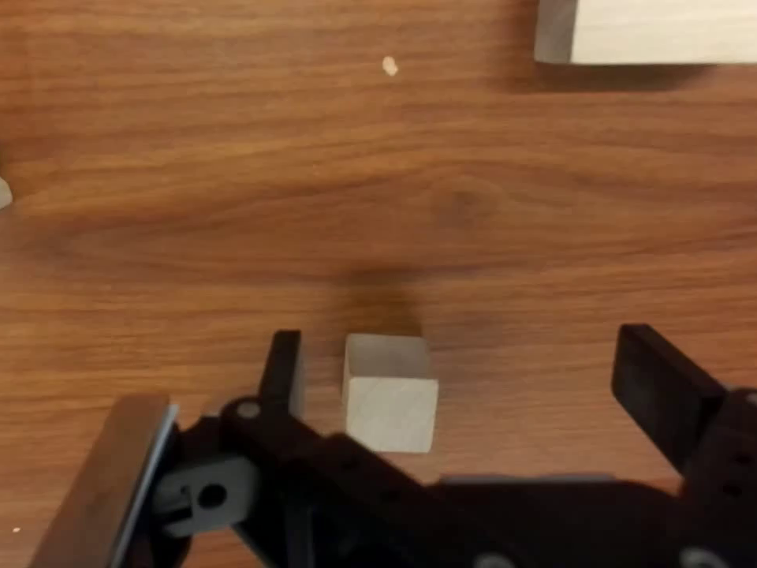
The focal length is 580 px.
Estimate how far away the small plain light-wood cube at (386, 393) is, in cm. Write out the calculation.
Real size ≈ 3.0 cm
Endpoints: (342, 391), (438, 396)
Apparent size = √((438 - 342)² + (396 - 391)²) = 96 px
Distance = focal length × real size / apparent size = 580 × 3.0 / 96 = 18.1 cm
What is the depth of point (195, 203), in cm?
18.8
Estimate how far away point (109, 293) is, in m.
0.198
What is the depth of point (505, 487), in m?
0.096
